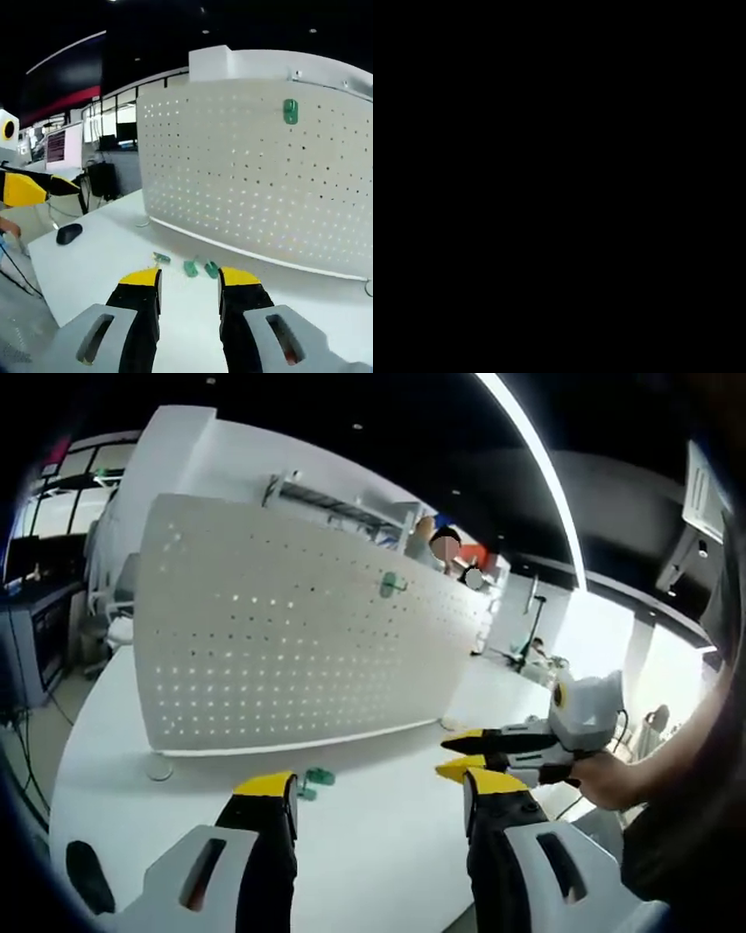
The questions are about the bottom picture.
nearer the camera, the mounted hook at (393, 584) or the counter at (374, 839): the counter
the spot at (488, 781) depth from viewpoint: 9 cm
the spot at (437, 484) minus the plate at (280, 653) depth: 229 cm
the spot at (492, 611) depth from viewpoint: 487 cm
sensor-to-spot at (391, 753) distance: 49 cm
